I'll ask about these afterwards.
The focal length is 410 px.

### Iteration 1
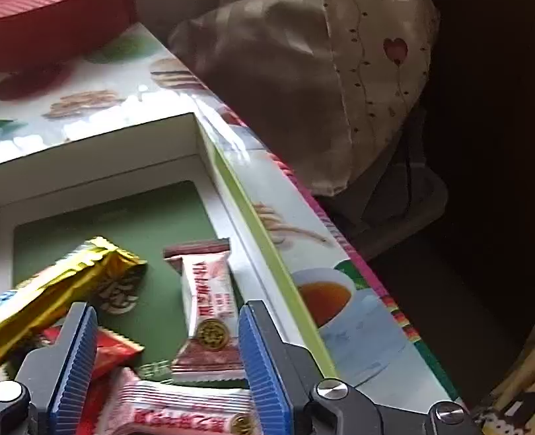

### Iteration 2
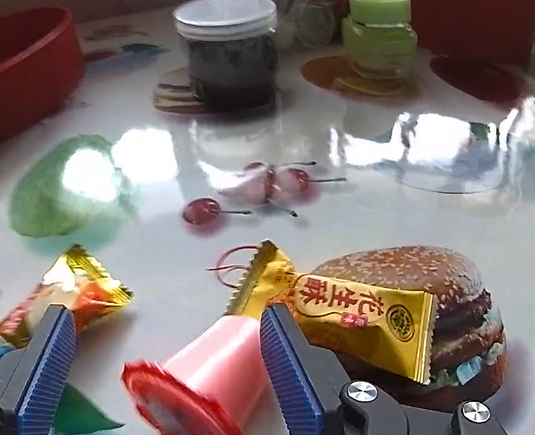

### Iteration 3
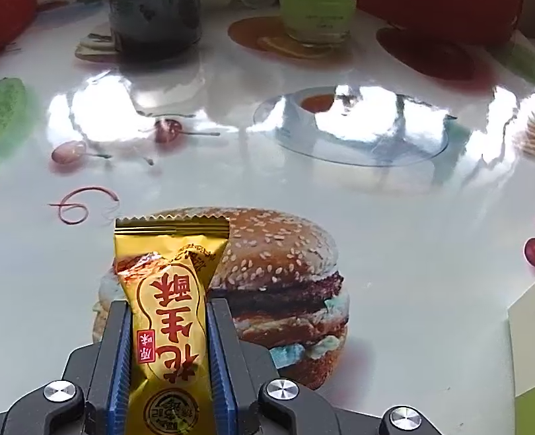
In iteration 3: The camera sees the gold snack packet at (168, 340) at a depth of 98 millimeters.
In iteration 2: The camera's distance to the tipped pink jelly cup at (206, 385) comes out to 108 millimeters.
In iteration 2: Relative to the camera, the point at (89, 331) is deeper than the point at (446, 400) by 21 millimeters.
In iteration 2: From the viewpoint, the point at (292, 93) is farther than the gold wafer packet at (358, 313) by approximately 136 millimeters.
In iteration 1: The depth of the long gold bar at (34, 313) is 144 millimeters.
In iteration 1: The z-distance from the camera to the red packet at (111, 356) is 157 millimeters.
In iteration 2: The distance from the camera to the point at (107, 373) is 143 millimeters.
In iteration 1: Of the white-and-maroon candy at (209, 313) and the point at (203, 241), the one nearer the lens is the white-and-maroon candy at (209, 313).
